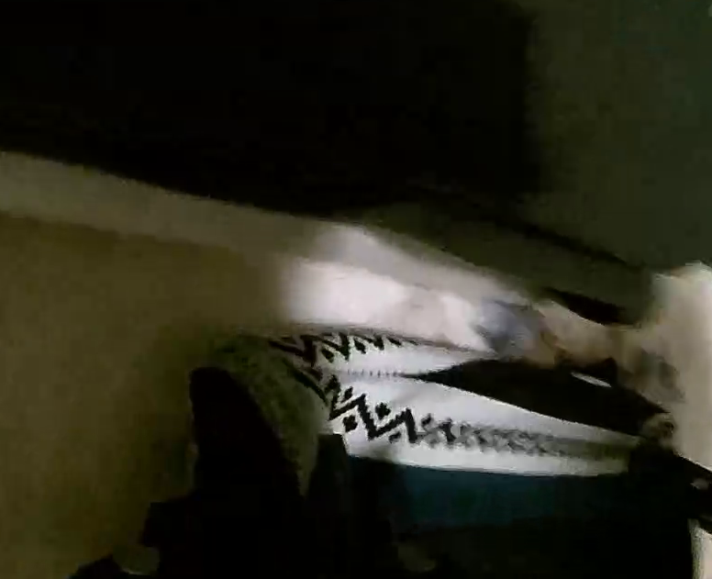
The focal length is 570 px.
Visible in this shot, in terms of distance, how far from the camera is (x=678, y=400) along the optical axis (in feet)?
0.938

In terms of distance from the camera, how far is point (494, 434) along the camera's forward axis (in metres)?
0.162

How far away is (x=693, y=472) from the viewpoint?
0.207 metres

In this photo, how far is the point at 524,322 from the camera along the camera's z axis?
195mm

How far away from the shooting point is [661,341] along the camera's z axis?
27.5cm

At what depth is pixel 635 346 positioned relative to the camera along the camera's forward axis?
0.804ft

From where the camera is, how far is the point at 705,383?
32.4cm
